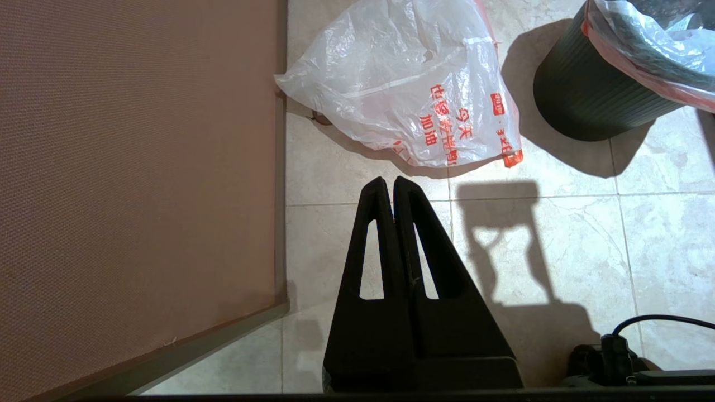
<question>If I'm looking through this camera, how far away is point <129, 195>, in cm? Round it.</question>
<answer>29</answer>
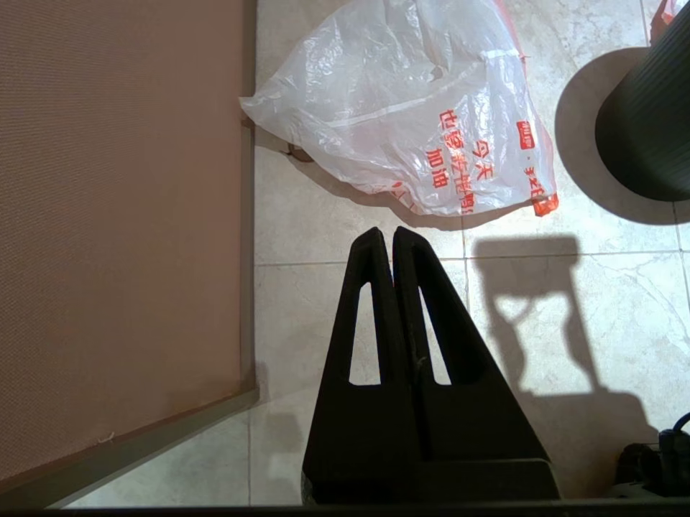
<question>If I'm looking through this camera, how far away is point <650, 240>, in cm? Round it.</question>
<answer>67</answer>
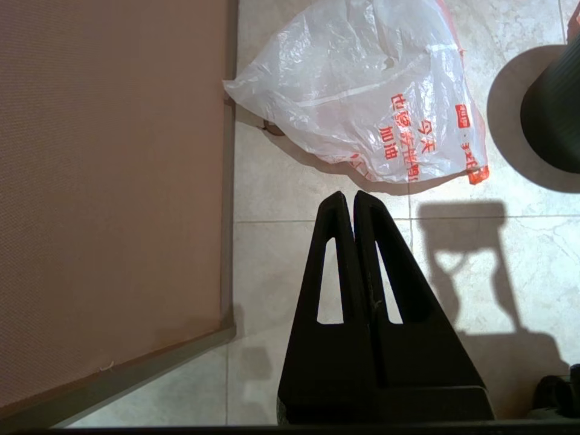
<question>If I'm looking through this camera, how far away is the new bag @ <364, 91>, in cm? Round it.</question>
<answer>62</answer>
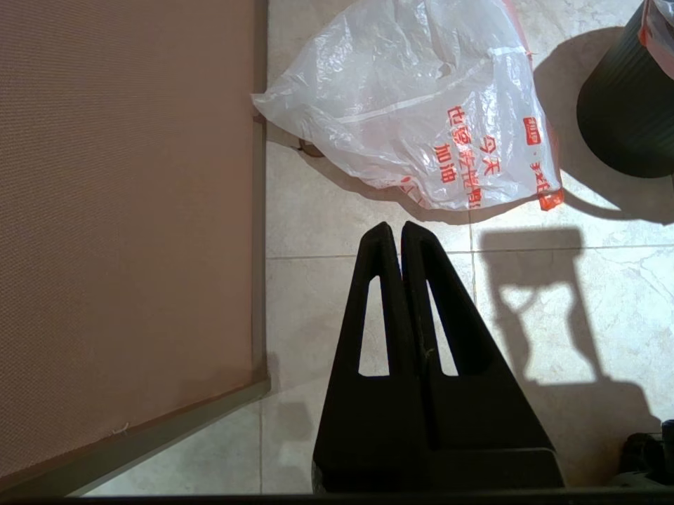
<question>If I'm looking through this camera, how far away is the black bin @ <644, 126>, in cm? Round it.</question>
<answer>56</answer>
